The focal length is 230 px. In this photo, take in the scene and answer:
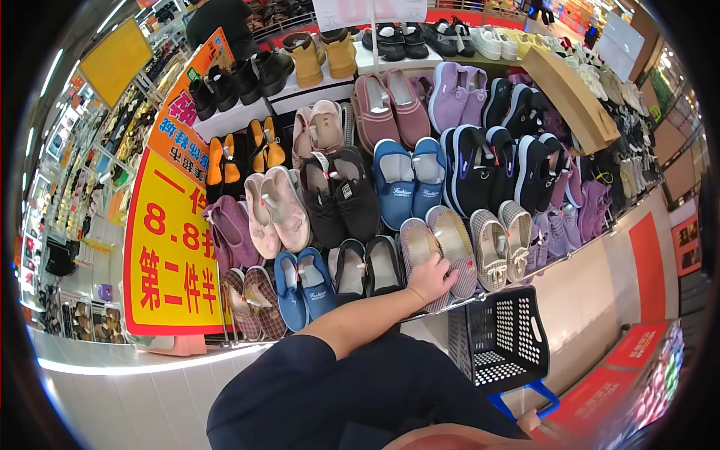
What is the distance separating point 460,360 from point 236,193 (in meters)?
1.23

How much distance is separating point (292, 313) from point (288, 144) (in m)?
0.53

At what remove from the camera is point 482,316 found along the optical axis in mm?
1211

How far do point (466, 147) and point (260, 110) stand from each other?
25.58 inches

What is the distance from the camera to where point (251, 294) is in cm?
58.6

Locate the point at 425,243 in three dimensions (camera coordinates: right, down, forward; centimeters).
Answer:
(14.6, 4.5, 54.8)

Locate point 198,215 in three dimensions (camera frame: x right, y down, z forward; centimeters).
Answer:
(-54.6, -3.0, 61.3)

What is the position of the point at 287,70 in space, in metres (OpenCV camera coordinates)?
(-0.257, -0.507, 0.604)

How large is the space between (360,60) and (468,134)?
1.434 feet

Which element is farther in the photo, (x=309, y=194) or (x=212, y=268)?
(x=212, y=268)

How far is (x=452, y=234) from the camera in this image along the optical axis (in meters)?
0.55

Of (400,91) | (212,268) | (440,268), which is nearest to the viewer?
(440,268)

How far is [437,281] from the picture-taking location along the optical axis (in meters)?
0.49

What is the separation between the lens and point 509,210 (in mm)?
492

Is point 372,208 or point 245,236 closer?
point 372,208

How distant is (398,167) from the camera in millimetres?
569

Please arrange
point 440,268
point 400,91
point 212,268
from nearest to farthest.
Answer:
point 440,268
point 400,91
point 212,268

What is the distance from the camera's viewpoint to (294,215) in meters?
0.59

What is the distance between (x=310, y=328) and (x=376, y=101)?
0.56 meters

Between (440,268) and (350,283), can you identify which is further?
(350,283)

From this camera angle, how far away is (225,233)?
0.59 metres

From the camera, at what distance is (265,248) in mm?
589

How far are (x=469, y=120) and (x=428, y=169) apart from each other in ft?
0.70
